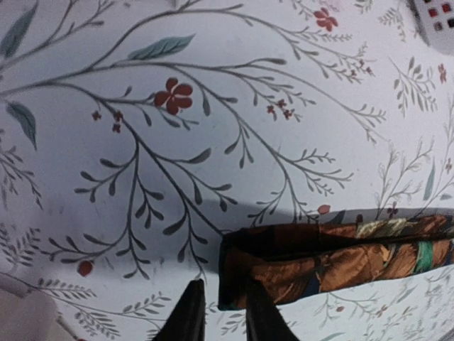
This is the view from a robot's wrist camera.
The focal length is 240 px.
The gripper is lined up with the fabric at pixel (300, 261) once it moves 35 mm right and 3 mm up.
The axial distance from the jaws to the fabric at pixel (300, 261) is 12 mm.
